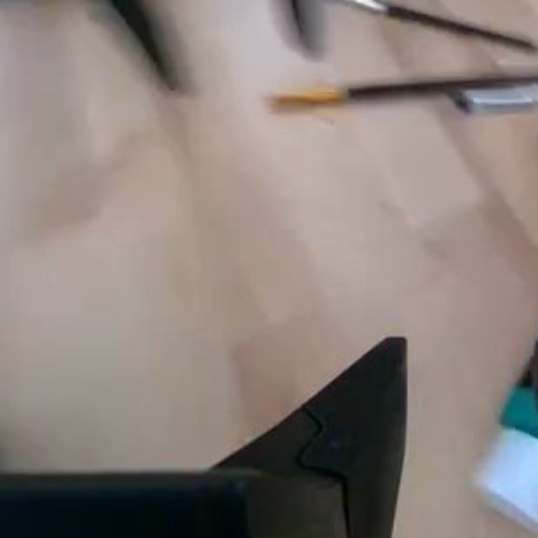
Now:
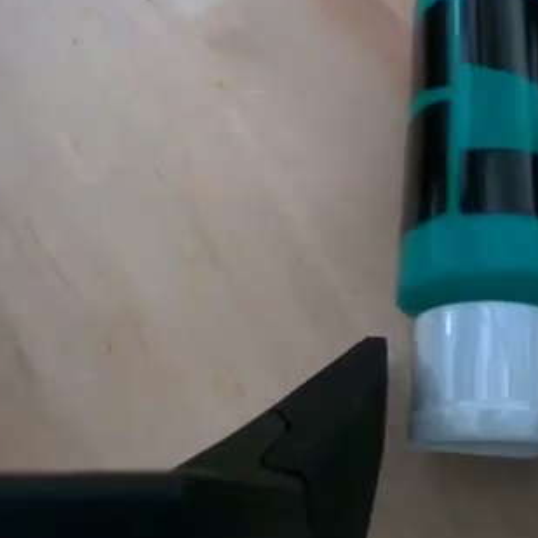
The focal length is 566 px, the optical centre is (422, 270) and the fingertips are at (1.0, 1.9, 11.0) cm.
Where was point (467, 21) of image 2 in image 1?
out of view
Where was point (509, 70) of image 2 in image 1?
out of view
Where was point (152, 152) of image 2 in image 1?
[385, 311]
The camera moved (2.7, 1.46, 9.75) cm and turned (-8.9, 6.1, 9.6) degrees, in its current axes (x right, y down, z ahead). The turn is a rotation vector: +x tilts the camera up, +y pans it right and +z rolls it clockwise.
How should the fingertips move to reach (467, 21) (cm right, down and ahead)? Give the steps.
Same point in image 1: out of view, so can't triangulate
Estimated depth ≈ 10.2 cm
Right of the camera = (x − centre x) × depth ÷ focal length = (467 − 422) × 10.2 ÷ 566 = 0.8 cm
Down from the camera = (y − centre y) × depth ÷ focal length = (21 − 270) × 10.2 ÷ 566 = -4.5 cm
From the fingertips = (right, down, depth) − fingertips = (0.8, -4.5, 10.2) − (1.0, 1.9, 11.0) = (-0.2, -6.4, -0.8) cm
Is that point where the fingertips would close? no
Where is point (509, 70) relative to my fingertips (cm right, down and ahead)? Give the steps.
Same point in image 1: out of view, so can't triangulate
Estimated depth ≈ 9.8 cm
Right of the camera = (x − centre x) × depth ÷ focal length = (509 − 422) × 9.8 ÷ 566 = 1.5 cm
Down from the camera = (y − centre y) × depth ÷ focal length = (70 − 270) × 9.8 ÷ 566 = -3.5 cm
From the fingertips = (right, down, depth) − fingertips = (1.5, -3.5, 9.8) − (1.0, 1.9, 11.0) = (0.5, -5.4, -1.2) cm
Is that point where the fingertips would close? no
